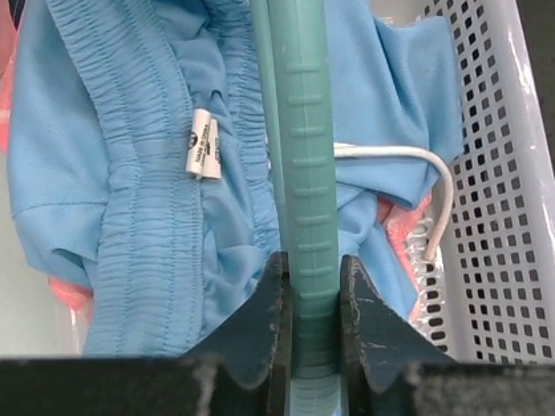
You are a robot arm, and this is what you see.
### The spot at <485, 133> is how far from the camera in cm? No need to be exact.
30 centimeters

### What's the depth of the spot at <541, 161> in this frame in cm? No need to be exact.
26 centimeters

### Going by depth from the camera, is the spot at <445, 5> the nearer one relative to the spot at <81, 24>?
no

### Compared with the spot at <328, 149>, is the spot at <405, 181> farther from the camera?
yes

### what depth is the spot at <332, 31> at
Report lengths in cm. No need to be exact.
31 centimeters

